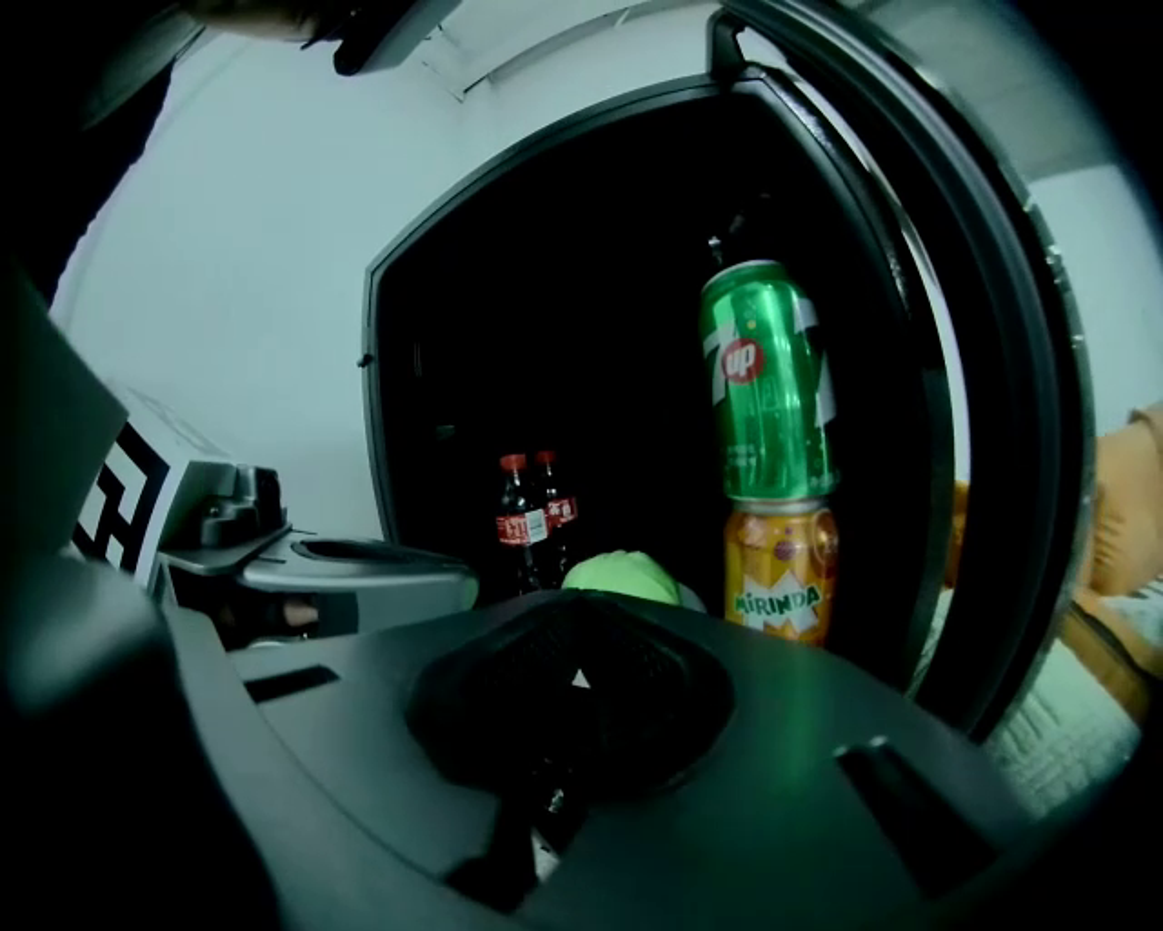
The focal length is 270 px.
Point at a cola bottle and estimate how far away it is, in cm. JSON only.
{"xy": [522, 528], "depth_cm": 26.5}
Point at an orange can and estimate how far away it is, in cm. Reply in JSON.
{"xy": [782, 544], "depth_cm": 10.2}
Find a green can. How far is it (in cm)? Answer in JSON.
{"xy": [769, 377], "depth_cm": 9.8}
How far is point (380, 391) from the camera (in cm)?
18.7
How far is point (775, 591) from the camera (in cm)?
10.3
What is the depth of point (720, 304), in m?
0.107
